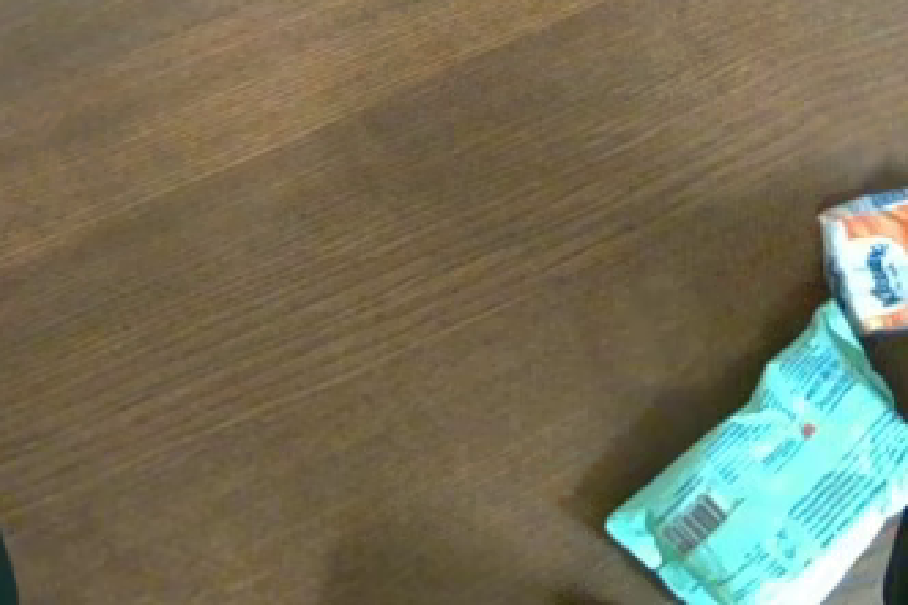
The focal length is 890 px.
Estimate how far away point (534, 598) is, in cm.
35.9
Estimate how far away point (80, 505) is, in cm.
36.1
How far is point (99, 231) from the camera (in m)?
0.382
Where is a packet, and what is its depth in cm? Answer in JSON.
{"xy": [748, 526], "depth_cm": 34.0}
